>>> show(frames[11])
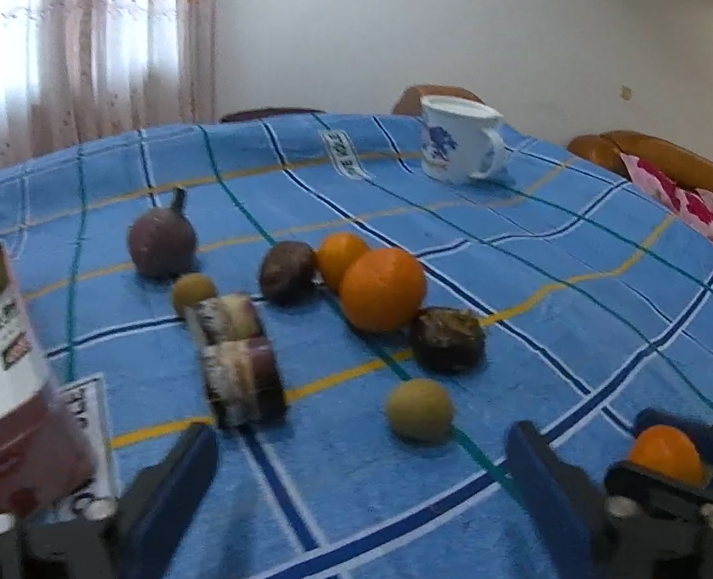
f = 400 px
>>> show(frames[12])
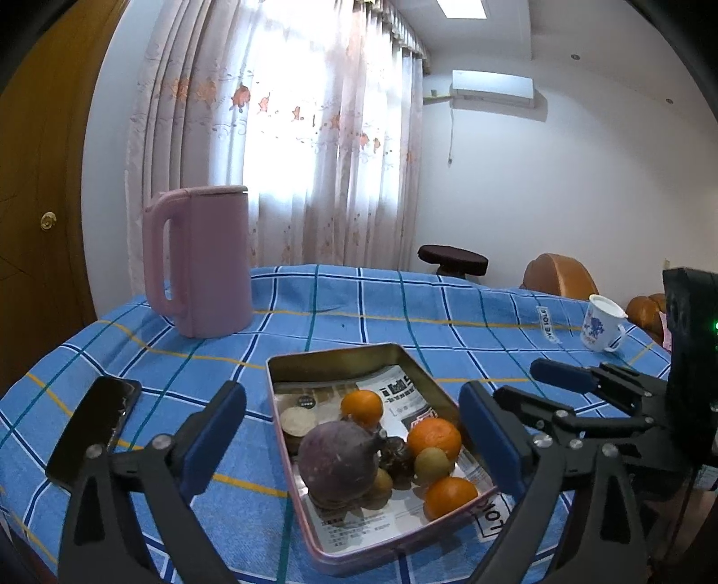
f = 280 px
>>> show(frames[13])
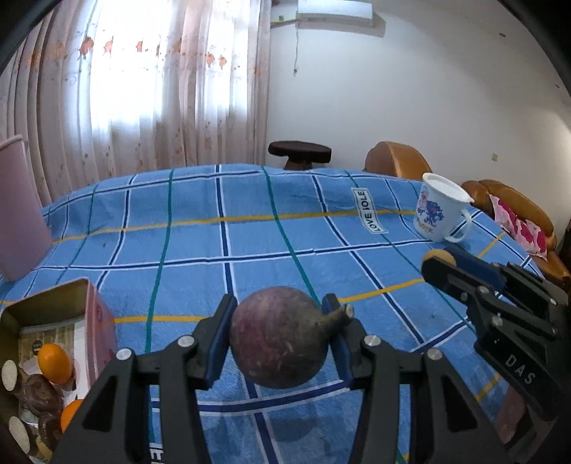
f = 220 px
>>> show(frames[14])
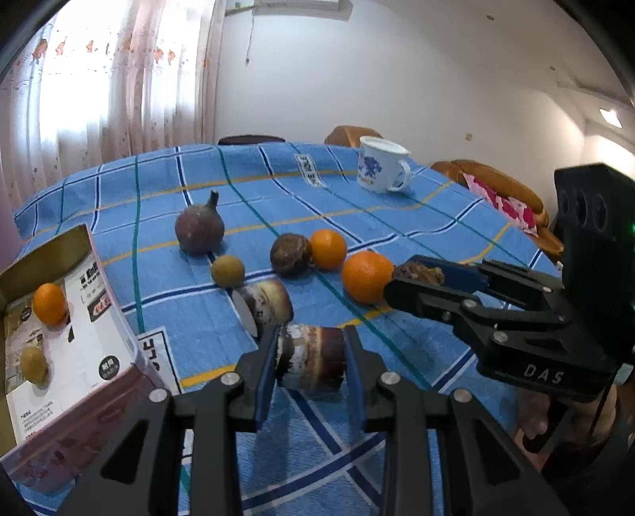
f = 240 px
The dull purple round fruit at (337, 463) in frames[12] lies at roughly 5.1 inches from the camera.
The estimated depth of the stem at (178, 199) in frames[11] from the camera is 9.4 inches.
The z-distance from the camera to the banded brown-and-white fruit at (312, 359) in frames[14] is 4.0 inches.
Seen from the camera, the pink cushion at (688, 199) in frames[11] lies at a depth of 72.0 inches.
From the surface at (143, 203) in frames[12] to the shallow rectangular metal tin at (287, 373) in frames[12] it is 31.0 inches.
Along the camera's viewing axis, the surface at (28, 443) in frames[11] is 3.7 inches out.
